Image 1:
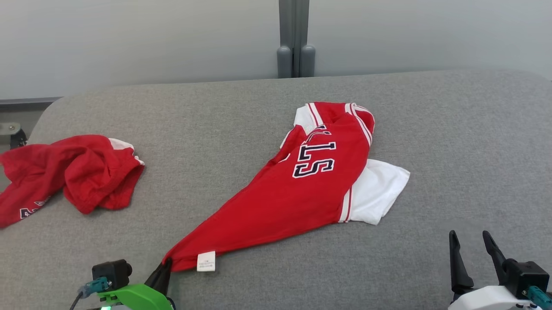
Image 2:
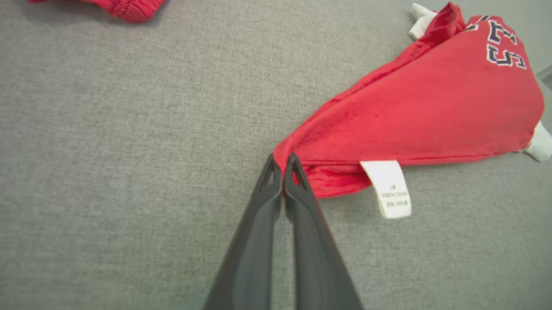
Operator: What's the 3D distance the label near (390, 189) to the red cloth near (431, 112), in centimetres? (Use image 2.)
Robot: 8.4 centimetres
